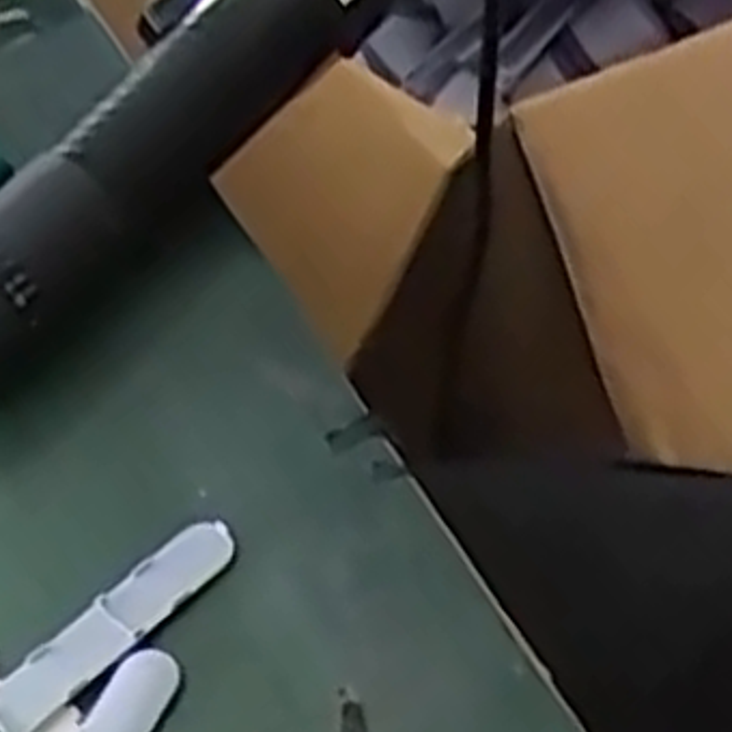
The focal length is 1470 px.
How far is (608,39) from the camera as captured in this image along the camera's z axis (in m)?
1.018

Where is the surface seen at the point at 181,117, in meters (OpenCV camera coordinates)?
(-0.050, -0.067, 0.412)

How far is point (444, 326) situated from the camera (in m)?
0.627

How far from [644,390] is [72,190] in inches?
12.40

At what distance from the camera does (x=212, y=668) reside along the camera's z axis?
0.333 m

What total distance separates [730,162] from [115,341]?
32.9cm

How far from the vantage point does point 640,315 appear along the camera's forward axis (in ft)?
2.064

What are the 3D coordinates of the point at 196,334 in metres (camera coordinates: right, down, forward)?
(-0.047, -0.008, 0.408)

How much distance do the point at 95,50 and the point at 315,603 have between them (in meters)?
0.240

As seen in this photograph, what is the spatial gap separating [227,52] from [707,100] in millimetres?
268

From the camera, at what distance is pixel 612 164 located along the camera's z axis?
0.616m

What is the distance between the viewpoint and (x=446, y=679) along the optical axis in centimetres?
32.6

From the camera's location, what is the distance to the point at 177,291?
405mm

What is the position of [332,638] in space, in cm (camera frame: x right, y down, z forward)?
(-0.8, 6.3, 33.7)

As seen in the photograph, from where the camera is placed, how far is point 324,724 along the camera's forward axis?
321 mm

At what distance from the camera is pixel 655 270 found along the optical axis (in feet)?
2.068
